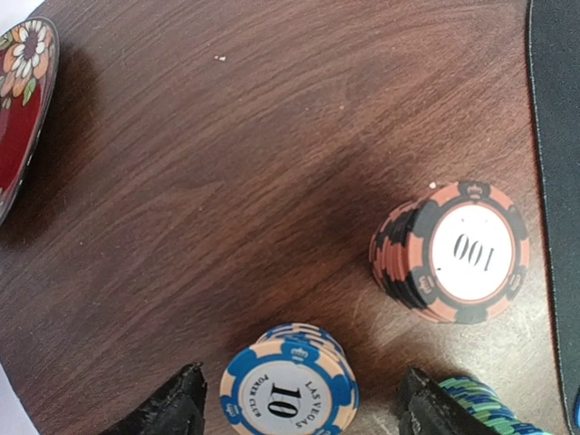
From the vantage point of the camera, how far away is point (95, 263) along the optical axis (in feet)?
0.403

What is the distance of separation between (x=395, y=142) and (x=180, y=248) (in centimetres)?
9.9

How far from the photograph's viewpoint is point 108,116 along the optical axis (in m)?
0.128

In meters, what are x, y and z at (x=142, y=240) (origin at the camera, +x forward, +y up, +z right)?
(0.122, -0.006, -0.068)

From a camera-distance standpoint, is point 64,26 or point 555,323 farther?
point 64,26

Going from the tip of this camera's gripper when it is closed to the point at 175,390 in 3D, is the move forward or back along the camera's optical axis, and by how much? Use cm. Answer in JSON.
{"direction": "back", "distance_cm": 1.8}

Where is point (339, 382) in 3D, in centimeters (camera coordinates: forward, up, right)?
(8.0, -4.5, 1.2)

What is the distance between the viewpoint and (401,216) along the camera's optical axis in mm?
90

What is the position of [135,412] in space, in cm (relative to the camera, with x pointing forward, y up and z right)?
(6.0, -4.7, -4.1)

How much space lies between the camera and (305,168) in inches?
4.70

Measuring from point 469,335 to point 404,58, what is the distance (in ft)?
0.414

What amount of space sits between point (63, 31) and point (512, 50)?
0.921 ft

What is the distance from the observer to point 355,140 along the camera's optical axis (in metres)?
0.119

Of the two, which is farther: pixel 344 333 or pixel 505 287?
pixel 344 333

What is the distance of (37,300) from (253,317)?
0.420 ft

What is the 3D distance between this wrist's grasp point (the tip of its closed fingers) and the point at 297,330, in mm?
20

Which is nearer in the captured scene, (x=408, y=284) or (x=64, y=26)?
(x=408, y=284)

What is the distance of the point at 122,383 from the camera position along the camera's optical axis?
118 millimetres

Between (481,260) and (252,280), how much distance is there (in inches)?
3.24

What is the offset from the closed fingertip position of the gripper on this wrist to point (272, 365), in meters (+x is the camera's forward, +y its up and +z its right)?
(-0.011, 0.013, -0.009)

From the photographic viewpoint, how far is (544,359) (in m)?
0.106

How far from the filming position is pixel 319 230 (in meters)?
0.117

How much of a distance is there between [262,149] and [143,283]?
0.254 feet

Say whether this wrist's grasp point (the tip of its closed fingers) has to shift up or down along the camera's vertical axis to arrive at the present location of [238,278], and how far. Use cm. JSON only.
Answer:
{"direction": "up", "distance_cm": 3.2}

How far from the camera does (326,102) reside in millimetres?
121

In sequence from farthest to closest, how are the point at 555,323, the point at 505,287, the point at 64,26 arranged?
1. the point at 64,26
2. the point at 555,323
3. the point at 505,287

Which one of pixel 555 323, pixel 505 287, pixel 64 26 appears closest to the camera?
pixel 505 287
